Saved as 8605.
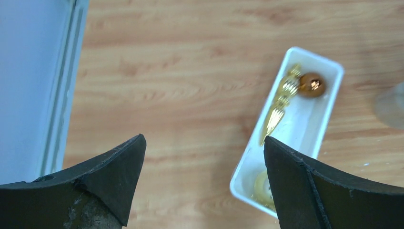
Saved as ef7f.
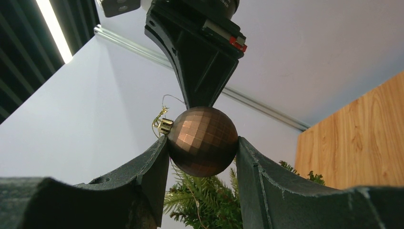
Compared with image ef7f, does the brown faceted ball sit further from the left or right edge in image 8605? left
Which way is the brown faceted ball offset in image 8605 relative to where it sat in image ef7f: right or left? right
